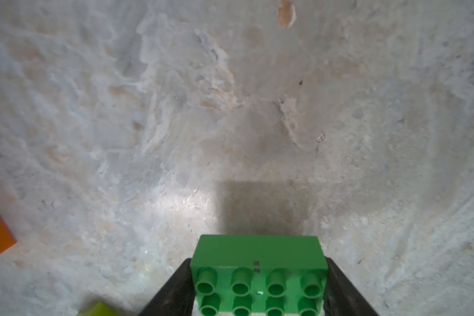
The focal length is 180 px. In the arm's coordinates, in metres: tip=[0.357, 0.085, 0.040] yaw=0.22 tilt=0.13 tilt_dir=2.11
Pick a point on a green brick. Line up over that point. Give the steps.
Green brick: pixel (257, 252)
Where the gripper would land: (255, 266)
Error right in the picture ≈ 0.001 m
Error up in the picture ≈ 0.014 m
Picture right, in the arm's axes = (cos(yaw), sin(yaw)) = (cos(0.22), sin(0.22)) = (0.976, 0.218)
Picture up, in the arm's axes = (-sin(yaw), cos(yaw)) = (-0.218, 0.976)
Move = error right × picture right + error up × picture up = 0.001 × (0.976, 0.218) + 0.014 × (-0.218, 0.976) = (-0.002, 0.014) m
Goal = tip + move = (0.357, 0.085) + (-0.002, 0.014) = (0.355, 0.099) m
Length of the move = √((-0.002)² + 0.014²) = 0.014 m
Lined up already (within 0.02 m)? 0.014 < 0.02, so yes
